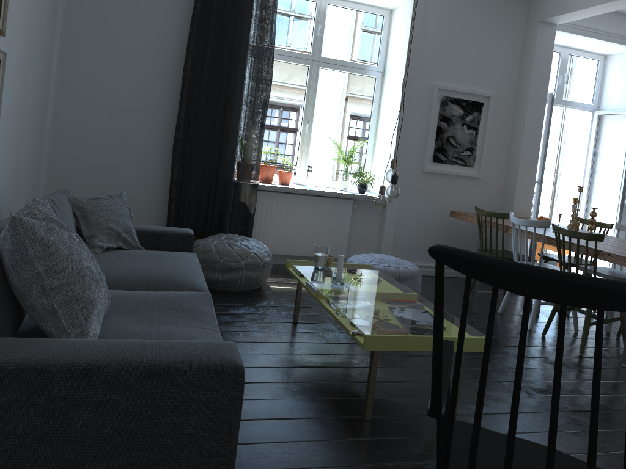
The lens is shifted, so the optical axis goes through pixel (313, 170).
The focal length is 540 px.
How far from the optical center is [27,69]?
3.46 m

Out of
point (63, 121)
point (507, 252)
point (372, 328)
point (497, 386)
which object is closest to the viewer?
point (497, 386)

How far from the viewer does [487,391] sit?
9.21ft

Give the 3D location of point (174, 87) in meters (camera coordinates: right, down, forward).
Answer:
(-1.22, -0.74, 4.76)

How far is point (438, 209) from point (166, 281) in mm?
3493

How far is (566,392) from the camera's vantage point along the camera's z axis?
2921 millimetres

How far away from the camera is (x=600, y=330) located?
2.59ft

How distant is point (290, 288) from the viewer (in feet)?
14.4

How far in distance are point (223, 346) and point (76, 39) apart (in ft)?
12.1

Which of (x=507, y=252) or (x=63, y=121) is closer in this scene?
(x=63, y=121)

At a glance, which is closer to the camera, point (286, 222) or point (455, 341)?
point (455, 341)

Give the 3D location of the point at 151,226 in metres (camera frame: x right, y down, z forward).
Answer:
(-1.09, 0.38, 3.66)

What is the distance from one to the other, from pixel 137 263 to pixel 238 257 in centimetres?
111

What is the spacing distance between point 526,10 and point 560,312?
18.4 ft

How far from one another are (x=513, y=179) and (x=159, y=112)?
362 centimetres

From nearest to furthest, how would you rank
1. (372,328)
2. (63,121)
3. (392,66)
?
(63,121) < (392,66) < (372,328)

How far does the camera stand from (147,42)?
4.67 meters

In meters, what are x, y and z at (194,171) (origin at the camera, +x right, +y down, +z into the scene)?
(-1.04, 0.01, 4.70)

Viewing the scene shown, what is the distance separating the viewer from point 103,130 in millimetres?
4614

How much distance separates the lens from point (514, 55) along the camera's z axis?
18.7ft

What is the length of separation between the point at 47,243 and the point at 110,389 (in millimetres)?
501

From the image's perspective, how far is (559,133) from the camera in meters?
15.8

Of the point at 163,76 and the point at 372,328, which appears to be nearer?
the point at 163,76
